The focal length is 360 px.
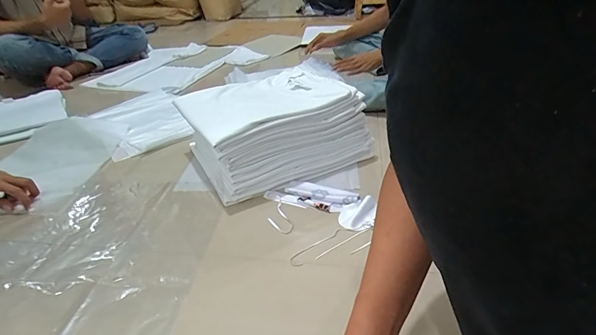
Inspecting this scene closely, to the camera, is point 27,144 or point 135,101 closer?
point 27,144

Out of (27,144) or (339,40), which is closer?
(27,144)

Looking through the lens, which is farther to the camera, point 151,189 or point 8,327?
point 151,189

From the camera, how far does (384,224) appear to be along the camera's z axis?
0.395 m

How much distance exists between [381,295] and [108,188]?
677mm

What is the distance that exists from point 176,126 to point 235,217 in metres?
0.483

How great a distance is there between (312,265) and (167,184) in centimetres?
40.9

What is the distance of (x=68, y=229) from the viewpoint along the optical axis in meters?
0.698

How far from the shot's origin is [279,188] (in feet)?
2.492

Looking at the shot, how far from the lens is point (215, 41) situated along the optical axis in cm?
199.8

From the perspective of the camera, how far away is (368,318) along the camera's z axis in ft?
1.139

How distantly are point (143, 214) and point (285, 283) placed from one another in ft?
1.102

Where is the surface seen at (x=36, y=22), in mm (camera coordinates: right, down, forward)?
(-991, -551, 1379)

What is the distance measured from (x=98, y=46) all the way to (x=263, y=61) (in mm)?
752

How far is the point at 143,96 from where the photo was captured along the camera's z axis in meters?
1.295

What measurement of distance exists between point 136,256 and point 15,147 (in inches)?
27.47

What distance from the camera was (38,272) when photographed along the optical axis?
599 mm

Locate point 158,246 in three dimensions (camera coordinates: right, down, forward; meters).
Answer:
(-0.247, 0.141, 0.643)

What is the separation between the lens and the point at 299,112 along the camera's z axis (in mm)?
743

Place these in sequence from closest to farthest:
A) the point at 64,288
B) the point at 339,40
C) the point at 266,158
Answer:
the point at 64,288 → the point at 266,158 → the point at 339,40

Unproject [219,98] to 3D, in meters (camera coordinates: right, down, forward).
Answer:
(-0.184, -0.161, 0.846)

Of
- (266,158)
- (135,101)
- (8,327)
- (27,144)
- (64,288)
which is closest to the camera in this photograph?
(8,327)

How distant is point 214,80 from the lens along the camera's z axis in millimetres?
1525
